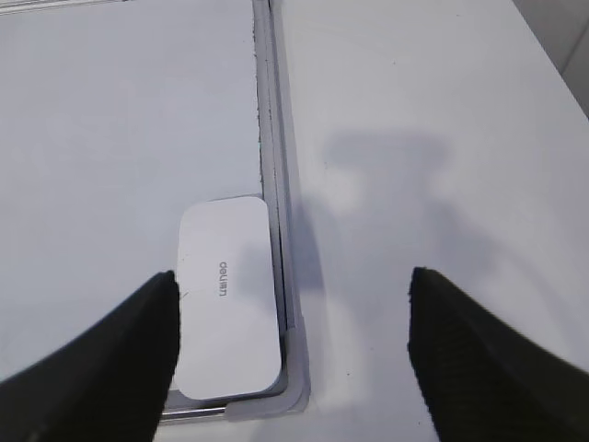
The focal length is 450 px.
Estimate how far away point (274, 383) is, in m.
0.262
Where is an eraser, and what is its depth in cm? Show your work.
Position in the image: (226, 294)
Edge pixels: (212, 200), (229, 397)
Span in pixels = sqrt((229 - 212)^2 + (397 - 200)^2) = 198 px
Physical span: about 14.0 cm
Distance from the camera = focal length * physical span / span in pixels = 450 * 14.0 / 198 = 31.8 cm
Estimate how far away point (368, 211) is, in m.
0.335
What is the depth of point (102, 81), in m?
0.420
